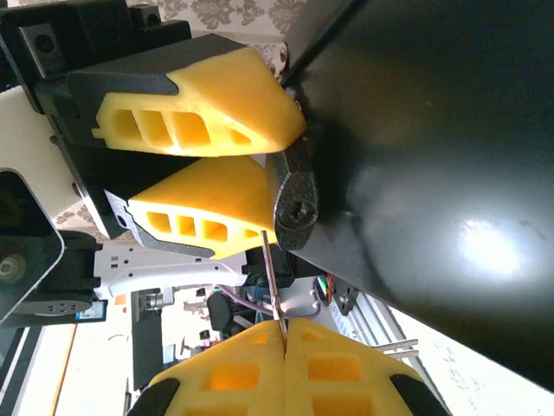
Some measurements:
Depth comparison of the point at (173,331) and the point at (286,57): the farther is the point at (173,331).
Depth comparison of the point at (43,193) and the point at (222,118): the farther is the point at (43,193).
Depth comparison of the point at (157,117) and the point at (520,386): the farther is the point at (520,386).
The camera's distance to the point at (152,46) comes out to 0.139 meters.
